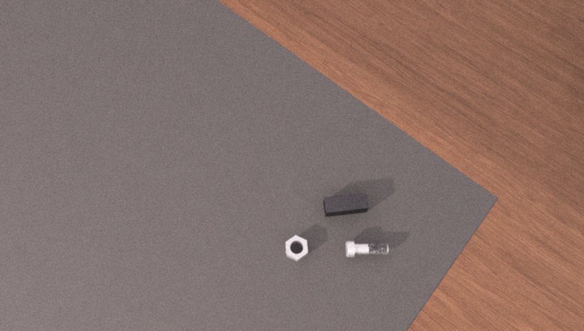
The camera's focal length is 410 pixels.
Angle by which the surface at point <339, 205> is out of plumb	90°
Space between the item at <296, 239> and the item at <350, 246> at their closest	59 mm
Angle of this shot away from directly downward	23°
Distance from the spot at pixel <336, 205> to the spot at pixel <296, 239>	80 mm
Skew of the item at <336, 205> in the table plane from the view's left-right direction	7°
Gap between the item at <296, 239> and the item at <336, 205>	51 mm
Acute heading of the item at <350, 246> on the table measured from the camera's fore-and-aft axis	88°
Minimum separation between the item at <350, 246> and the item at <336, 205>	44 mm
